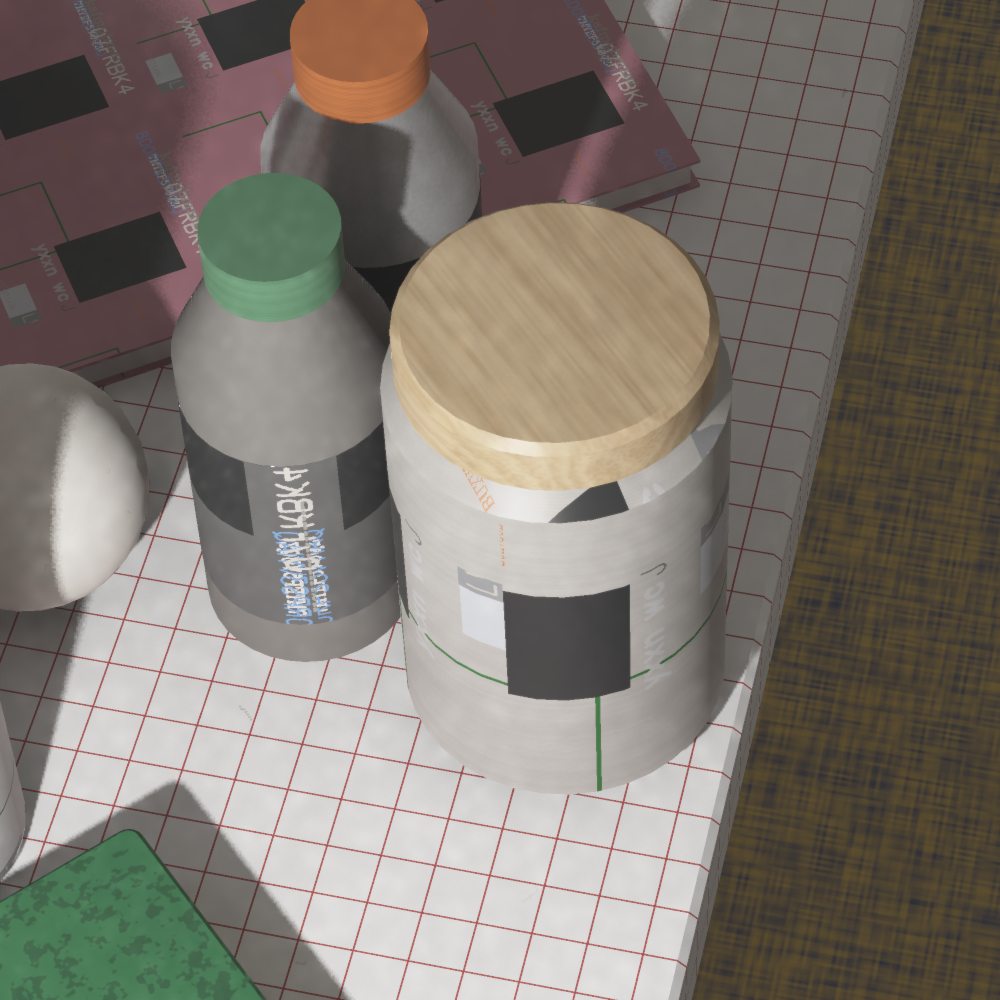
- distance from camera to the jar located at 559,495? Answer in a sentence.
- The jar located at 559,495 appears at a camera distance of 76.8 centimeters.
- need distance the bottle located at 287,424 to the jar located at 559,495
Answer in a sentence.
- The direct distance between the bottle located at 287,424 and the jar located at 559,495 works out to 7.3 centimeters.
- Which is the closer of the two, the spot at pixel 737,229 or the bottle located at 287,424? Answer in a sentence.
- The nearer to the camera, of the spot at pixel 737,229 and the bottle located at 287,424, is the bottle located at 287,424.
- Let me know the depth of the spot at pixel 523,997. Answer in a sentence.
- The camera depth at the spot at pixel 523,997 is 82.6 centimeters.
